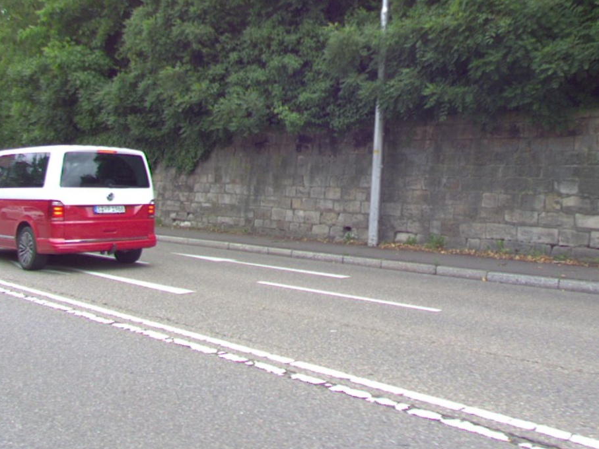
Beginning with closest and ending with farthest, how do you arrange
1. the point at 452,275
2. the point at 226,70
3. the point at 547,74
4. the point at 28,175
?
the point at 547,74
the point at 452,275
the point at 226,70
the point at 28,175

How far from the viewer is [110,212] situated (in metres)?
9.39

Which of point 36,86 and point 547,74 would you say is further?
point 36,86

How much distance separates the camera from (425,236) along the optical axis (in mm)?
12840

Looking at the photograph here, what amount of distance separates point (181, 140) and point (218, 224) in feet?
9.83

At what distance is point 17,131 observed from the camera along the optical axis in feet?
90.0

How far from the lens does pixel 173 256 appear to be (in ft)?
32.9

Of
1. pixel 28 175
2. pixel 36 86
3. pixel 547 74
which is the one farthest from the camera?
pixel 28 175

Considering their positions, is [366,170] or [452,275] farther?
[366,170]

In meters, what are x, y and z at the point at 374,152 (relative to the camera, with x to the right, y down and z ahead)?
(1.59, -1.50, 13.90)

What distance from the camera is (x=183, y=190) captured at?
10361mm

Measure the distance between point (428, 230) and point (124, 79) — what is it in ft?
40.5

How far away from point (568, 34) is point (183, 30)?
9.81 metres

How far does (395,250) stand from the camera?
1328 centimetres

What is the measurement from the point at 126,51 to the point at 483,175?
12639mm

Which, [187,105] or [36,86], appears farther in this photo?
[36,86]

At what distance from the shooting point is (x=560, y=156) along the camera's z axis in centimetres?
1092

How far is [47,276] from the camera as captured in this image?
35.9ft

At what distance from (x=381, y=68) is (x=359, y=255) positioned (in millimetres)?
3673

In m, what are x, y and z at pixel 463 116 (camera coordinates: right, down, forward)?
(2.86, -1.81, 11.17)

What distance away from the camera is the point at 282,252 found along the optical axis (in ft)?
47.3

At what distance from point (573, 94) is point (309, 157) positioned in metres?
6.35

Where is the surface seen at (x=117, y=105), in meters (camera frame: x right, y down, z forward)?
(-5.32, -3.38, 19.39)
